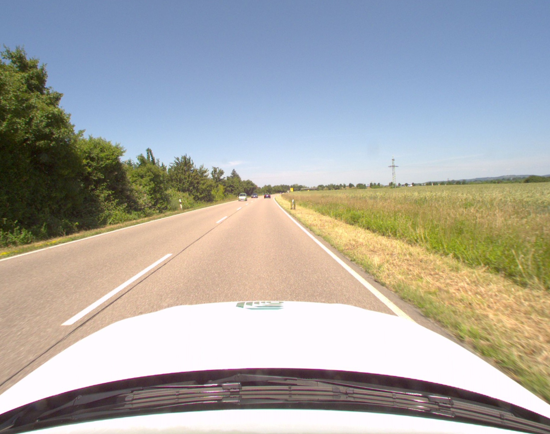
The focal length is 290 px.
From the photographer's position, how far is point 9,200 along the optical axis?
10562 mm

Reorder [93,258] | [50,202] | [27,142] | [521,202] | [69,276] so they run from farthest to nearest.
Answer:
[50,202] → [27,142] → [521,202] → [93,258] → [69,276]

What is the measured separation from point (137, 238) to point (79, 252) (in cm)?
248

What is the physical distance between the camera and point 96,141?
673 inches

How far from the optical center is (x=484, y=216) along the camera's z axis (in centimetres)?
742

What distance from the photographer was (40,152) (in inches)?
513

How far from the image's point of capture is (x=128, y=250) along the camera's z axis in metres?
7.87

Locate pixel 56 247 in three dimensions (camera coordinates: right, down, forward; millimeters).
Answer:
(-6545, 907, 8417)

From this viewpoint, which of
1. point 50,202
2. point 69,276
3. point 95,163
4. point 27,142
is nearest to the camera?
point 69,276

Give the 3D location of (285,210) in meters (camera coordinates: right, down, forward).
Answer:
(0.81, -0.66, 25.63)

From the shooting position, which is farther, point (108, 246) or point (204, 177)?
point (204, 177)

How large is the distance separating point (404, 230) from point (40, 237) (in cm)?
1322

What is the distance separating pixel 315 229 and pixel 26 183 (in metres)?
12.1

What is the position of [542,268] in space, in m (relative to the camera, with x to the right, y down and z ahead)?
(4.02, 0.74, 4.79)

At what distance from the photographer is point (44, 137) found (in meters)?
11.4

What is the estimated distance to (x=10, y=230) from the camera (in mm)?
10322

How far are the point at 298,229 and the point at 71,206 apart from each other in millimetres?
12194

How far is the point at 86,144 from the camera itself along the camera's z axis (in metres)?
17.5

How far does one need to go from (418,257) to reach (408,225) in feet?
8.56

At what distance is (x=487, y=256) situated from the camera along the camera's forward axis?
5.82 metres

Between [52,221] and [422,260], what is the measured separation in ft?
44.6

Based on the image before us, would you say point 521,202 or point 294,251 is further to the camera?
point 521,202

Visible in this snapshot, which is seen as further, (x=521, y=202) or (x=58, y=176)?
(x=58, y=176)
